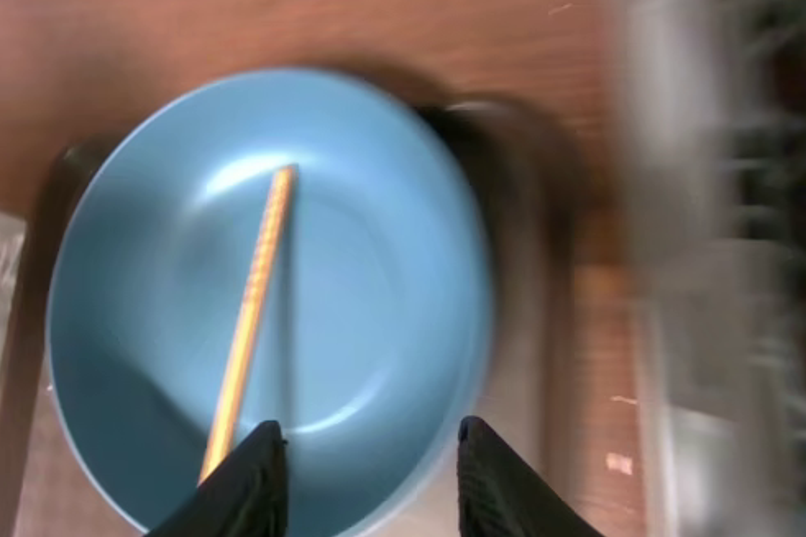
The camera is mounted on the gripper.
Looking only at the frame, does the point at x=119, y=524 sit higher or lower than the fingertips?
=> Lower.
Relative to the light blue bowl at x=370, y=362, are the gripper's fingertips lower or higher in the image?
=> Lower.
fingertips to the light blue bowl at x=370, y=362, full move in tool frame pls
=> 4 mm to the right, 69 mm down and 132 mm forward.
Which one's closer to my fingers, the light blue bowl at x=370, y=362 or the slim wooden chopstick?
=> The light blue bowl.
